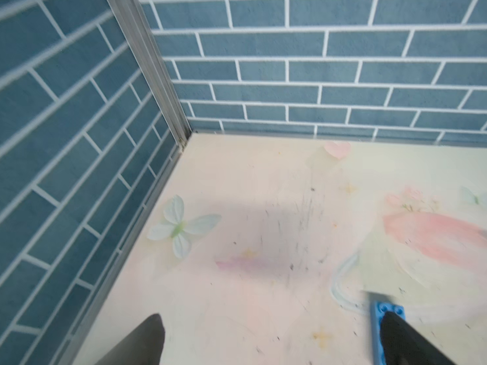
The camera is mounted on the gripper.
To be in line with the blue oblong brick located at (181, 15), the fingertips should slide 15.0 cm to the left.
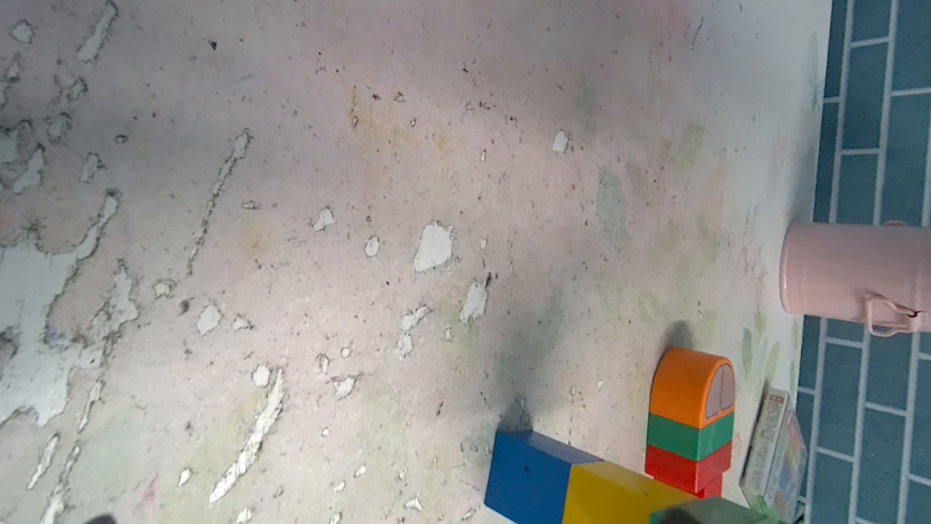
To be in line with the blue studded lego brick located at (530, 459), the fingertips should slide 6.2 cm to the right.
